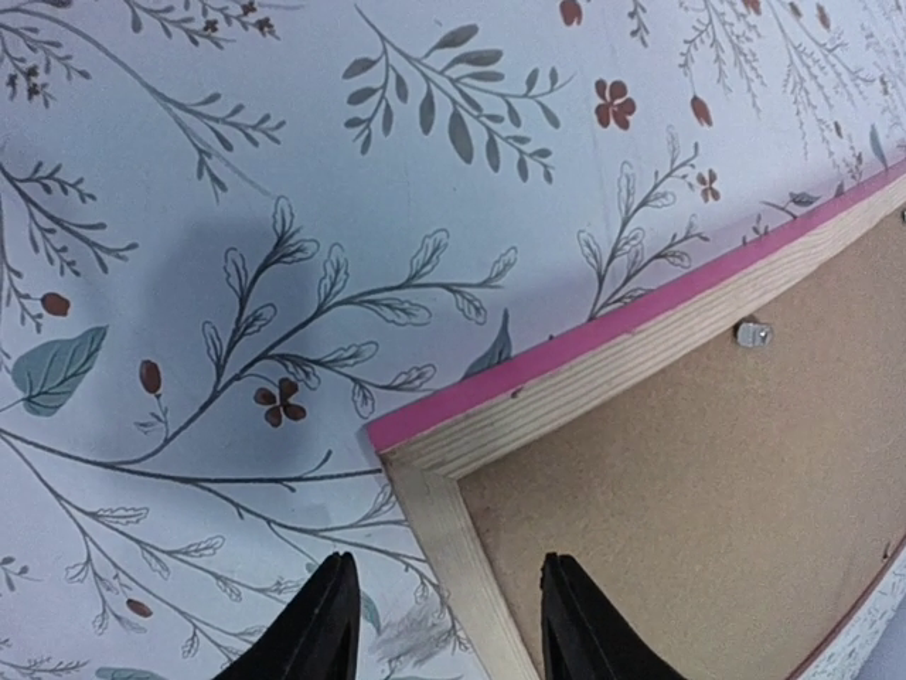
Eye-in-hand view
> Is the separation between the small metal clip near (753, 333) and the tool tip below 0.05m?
No
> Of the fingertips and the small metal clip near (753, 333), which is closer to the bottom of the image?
The fingertips
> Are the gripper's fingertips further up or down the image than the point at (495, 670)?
Up
